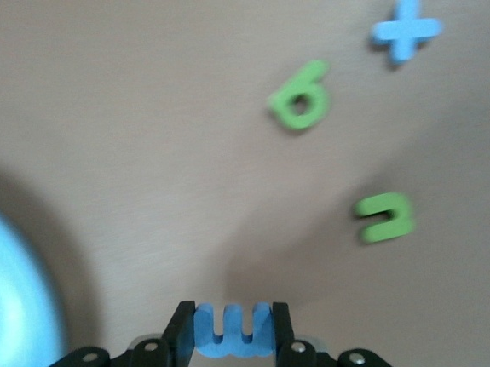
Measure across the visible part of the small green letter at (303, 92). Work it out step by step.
Actual span ≈ 2.5 cm
Opposite edges: (290, 78), (324, 115)
Span in the image = √((324 − 290)² + (115 − 78)²) = 50 px
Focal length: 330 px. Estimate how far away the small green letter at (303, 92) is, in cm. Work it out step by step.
Depth = focal length × actual span ÷ span in the image = 330 × 2.5 ÷ 50 = 16.5 cm
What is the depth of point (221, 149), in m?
0.18
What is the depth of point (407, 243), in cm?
17.5
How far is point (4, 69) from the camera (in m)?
0.18
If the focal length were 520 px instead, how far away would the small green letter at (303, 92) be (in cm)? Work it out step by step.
Depth = focal length × actual span ÷ span in the image = 520 × 2.5 ÷ 50 = 26.0 cm
